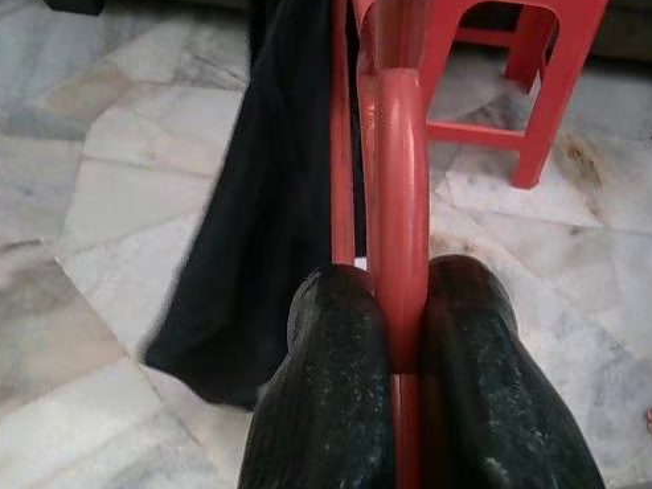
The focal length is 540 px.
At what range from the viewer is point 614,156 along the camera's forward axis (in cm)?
118.6

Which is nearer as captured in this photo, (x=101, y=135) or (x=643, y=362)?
(x=643, y=362)

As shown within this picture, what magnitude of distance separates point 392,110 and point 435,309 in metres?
0.034

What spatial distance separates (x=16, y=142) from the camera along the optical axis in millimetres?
1056

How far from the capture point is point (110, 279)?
0.911 m

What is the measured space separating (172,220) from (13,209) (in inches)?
11.00

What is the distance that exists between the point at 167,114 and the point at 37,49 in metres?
0.349

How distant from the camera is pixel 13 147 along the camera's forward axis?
104.8 cm

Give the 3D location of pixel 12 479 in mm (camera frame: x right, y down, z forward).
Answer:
(-428, 322, 743)

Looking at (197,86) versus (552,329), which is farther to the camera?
(197,86)

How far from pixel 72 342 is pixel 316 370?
89.1cm

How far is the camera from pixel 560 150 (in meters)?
1.183

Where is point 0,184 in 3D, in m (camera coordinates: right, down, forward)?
(-0.593, -0.110, 1.004)

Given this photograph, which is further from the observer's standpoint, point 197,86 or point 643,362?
point 197,86

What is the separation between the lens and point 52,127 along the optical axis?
1078 mm

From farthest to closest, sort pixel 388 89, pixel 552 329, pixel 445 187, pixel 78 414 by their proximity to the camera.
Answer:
pixel 445 187 → pixel 552 329 → pixel 78 414 → pixel 388 89

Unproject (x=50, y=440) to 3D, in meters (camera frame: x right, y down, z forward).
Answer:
(-0.391, 0.281, 0.772)

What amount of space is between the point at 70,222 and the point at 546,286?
87.9 cm

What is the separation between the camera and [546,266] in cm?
101.0

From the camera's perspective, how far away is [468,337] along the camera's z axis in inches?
2.69

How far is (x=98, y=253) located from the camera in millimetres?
937

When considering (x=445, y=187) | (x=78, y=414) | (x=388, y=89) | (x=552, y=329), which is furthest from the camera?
(x=445, y=187)

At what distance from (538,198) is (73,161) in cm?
93.3
